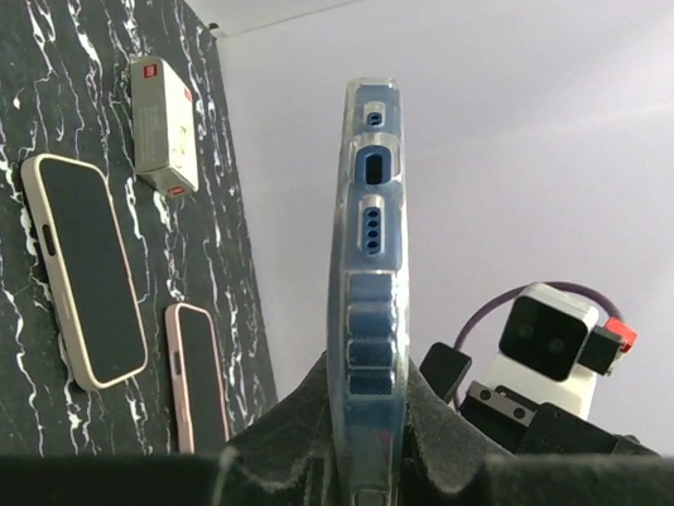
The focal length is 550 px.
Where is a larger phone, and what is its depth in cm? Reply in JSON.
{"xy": [85, 270], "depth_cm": 35.2}
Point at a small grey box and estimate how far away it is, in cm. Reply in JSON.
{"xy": [164, 126], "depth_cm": 47.1}
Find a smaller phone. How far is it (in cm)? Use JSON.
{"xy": [198, 374], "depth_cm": 48.8}
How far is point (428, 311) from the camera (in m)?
0.746
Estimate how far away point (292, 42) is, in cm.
78.6
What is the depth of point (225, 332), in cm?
59.2
